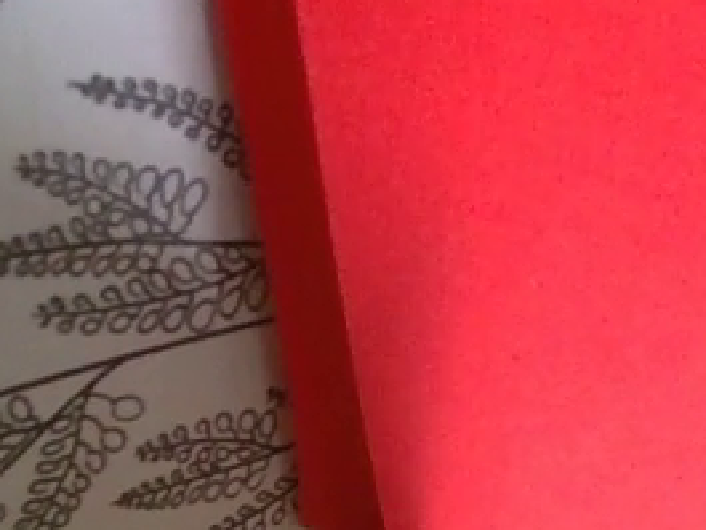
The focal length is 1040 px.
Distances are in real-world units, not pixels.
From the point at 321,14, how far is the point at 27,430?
0.107ft

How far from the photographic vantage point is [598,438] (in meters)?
0.103

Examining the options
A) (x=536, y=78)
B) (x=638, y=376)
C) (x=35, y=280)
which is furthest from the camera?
(x=638, y=376)

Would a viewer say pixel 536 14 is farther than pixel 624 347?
No

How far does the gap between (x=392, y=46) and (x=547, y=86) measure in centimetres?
1.7

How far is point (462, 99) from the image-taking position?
0.079m

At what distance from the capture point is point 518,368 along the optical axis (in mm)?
92

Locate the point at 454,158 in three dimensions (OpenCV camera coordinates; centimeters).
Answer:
(0.8, -0.8, 8.0)

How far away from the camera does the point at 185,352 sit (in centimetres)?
7.1

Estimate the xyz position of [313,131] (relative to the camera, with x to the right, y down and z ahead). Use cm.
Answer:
(-0.3, -0.9, 7.1)

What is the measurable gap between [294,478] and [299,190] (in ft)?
0.079

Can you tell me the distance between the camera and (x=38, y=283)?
0.063 meters

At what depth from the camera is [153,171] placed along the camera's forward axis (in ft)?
0.214

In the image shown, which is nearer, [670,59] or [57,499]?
[57,499]

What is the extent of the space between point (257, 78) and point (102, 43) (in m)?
0.011

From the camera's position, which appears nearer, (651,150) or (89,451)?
(89,451)

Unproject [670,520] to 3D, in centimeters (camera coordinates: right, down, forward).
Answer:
(3.6, 2.9, 11.6)

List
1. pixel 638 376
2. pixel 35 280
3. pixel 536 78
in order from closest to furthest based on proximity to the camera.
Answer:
pixel 35 280
pixel 536 78
pixel 638 376

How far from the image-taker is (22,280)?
0.203ft

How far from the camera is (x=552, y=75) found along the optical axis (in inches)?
3.30

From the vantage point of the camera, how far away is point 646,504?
0.367 feet

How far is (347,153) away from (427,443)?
0.091 feet

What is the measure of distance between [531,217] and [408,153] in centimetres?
1.6
